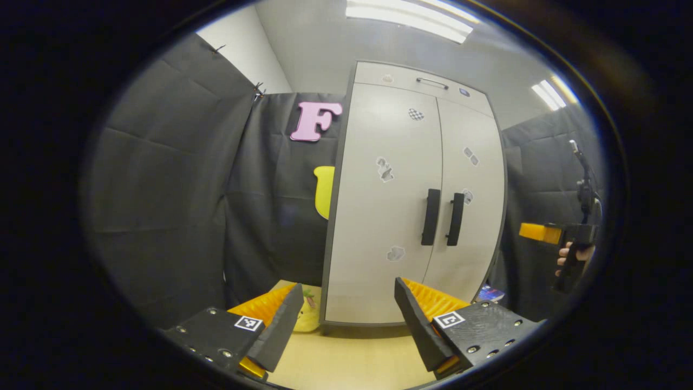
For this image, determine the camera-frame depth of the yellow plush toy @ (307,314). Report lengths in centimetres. 48.3 centimetres
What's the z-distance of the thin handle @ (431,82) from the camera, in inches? 17.0 inches
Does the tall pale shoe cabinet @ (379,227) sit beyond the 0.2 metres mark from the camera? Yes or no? yes
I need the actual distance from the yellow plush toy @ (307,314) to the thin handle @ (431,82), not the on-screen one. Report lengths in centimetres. 105.4 centimetres
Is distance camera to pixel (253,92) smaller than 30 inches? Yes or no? no
